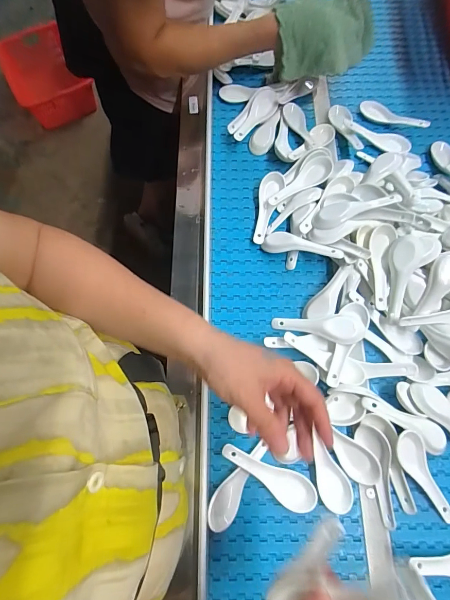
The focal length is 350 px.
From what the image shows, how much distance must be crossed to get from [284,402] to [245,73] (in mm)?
641

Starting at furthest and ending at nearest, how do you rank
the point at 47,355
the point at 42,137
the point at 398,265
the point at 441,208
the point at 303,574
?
the point at 42,137
the point at 441,208
the point at 398,265
the point at 303,574
the point at 47,355

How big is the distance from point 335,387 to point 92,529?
32.6cm

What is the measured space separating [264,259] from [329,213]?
11.7 cm

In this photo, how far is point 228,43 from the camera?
539mm

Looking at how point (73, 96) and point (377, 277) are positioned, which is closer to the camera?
point (377, 277)

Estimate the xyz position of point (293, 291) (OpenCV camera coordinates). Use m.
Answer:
(0.105, -0.013, 0.526)

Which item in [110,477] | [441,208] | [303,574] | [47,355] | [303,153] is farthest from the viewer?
[303,153]

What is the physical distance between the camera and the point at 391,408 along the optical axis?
44.5 cm

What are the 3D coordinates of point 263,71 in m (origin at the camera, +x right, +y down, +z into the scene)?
(0.075, -0.446, 0.676)

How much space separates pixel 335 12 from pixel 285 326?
484 mm

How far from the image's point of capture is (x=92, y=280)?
12.35 inches

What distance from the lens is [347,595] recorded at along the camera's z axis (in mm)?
246

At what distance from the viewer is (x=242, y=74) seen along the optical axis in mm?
675

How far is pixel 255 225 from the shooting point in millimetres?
564

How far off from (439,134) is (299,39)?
31.2 cm

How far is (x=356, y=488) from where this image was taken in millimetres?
441

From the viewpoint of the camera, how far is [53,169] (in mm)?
1605

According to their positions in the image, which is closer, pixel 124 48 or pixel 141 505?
pixel 141 505

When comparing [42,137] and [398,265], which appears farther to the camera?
[42,137]

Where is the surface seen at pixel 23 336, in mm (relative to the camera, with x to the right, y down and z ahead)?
(-112, 20, 192)

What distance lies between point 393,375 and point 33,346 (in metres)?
0.43

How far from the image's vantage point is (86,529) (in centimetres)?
20.4
